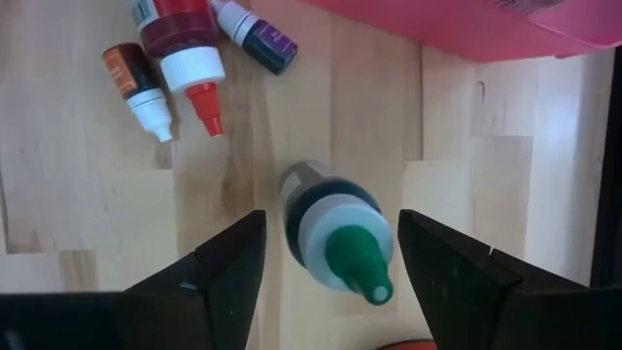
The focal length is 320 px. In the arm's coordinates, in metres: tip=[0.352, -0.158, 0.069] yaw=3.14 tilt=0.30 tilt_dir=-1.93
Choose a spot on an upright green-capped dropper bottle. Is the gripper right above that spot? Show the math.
Upright green-capped dropper bottle: at (335, 233)
Going straight down, the gripper lands at: (340, 229)
Offset right in the picture: about -0.005 m
Offset up in the picture: about 0.003 m
Picture right, in the arm's axes = (cos(yaw), sin(yaw)) = (cos(3.14), sin(3.14)) = (-1.000, 0.002)
Picture up, in the arm's axes = (-sin(yaw), cos(yaw)) = (-0.002, -1.000)
Move = offset right * picture right + offset up * picture up = -0.005 * (-1.000, 0.002) + 0.003 * (-0.002, -1.000) = (0.005, -0.003) m
New position = tip + move = (0.352, -0.158) + (0.005, -0.003) = (0.357, -0.161) m
Length of the move = sqrt(0.005^2 + (-0.003)^2) = 0.006 m
Lined up (within 0.02 m)? 0.006 < 0.02, so yes
